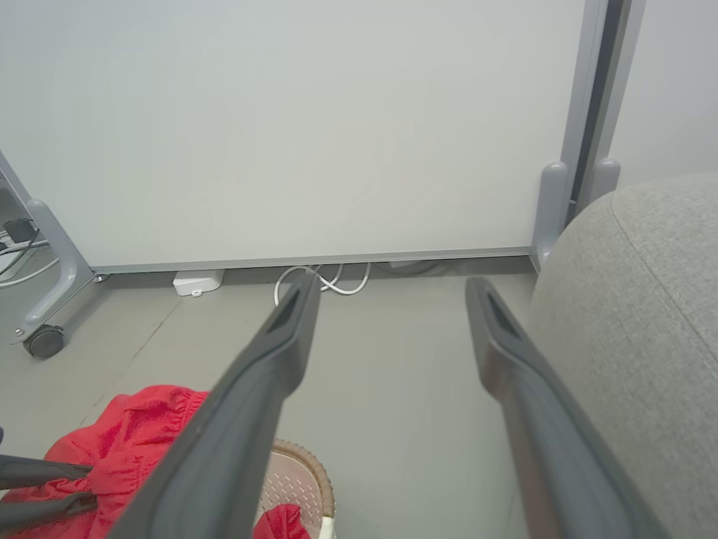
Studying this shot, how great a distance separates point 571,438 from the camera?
5.8cm

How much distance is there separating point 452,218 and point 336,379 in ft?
1.13

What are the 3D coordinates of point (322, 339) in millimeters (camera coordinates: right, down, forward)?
(-65, 127, 676)

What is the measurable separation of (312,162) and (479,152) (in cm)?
27.7

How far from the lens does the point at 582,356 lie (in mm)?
241

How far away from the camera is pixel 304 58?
20.78 inches

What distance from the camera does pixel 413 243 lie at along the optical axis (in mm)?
698

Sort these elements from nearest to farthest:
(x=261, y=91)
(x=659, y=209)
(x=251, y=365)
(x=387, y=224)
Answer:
(x=251, y=365) → (x=659, y=209) → (x=261, y=91) → (x=387, y=224)

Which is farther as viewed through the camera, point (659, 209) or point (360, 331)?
point (360, 331)

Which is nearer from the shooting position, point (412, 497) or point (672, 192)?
point (672, 192)

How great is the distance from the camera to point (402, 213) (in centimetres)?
66.2

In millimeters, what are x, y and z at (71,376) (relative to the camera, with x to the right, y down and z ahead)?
(-525, 196, 706)

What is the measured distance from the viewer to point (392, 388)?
57.3 centimetres

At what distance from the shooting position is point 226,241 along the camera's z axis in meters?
0.76

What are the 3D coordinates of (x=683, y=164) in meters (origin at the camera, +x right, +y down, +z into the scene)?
(0.524, -0.171, 0.528)

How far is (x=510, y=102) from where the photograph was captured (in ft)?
1.70

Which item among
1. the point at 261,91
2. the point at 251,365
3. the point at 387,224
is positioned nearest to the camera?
the point at 251,365

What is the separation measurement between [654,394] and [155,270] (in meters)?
0.88

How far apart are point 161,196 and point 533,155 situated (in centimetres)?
66.3

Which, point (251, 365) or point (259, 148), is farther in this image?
point (259, 148)

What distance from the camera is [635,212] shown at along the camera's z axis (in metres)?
0.26

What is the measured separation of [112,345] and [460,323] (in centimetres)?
67.3

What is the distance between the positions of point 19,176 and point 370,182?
2.207ft
